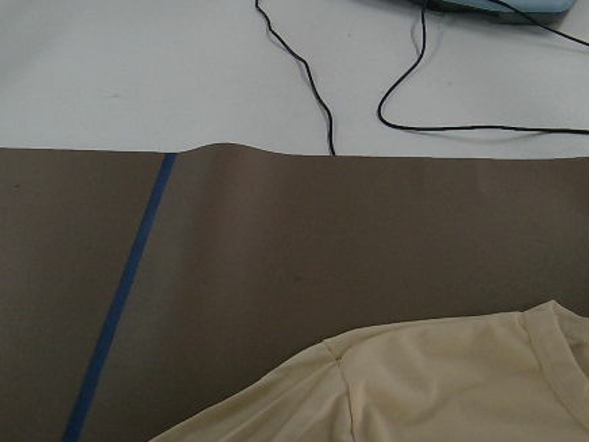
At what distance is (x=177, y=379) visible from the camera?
0.38m

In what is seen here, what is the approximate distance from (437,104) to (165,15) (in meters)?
0.40

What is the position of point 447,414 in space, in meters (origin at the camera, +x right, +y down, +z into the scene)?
(0.084, 0.107, 0.354)

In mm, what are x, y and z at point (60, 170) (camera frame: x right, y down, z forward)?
(-195, -42, 509)

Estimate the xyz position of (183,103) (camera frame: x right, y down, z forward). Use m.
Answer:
(-0.129, -0.136, 0.713)

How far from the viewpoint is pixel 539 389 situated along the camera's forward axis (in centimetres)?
35.7

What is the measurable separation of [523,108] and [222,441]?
1.573ft

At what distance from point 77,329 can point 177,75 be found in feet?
1.38

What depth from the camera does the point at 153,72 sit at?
0.76m

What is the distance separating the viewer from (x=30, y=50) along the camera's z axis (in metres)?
0.81

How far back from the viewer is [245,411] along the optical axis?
0.36 meters

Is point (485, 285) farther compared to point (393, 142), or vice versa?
point (393, 142)

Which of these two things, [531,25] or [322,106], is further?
[531,25]

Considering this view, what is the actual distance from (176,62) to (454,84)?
332mm

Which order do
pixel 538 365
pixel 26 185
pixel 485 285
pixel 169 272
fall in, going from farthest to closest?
pixel 26 185 > pixel 169 272 > pixel 485 285 > pixel 538 365

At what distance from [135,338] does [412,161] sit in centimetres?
24.0

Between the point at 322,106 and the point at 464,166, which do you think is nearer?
the point at 464,166

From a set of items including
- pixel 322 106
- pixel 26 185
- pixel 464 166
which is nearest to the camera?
pixel 464 166

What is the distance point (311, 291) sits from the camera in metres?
0.41

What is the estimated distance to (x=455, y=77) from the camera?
69.9 centimetres

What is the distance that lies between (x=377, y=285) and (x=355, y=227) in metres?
0.05

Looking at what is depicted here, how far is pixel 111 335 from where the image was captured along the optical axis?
0.40 metres

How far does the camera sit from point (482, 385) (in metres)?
0.36
